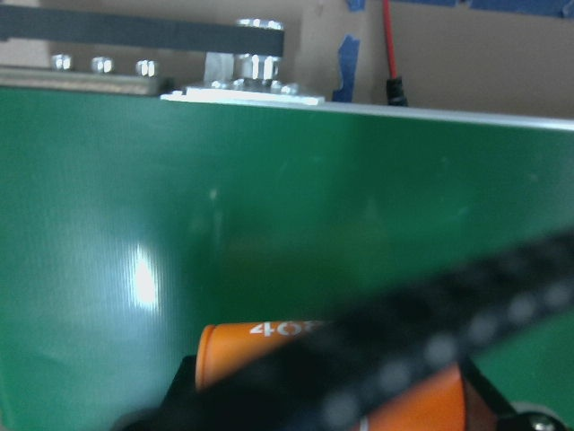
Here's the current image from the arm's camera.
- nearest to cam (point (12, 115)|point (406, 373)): point (406, 373)
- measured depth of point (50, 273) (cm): 16.1
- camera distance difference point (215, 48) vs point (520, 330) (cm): 2.9
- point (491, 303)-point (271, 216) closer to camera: point (491, 303)
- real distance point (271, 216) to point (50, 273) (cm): 8.8
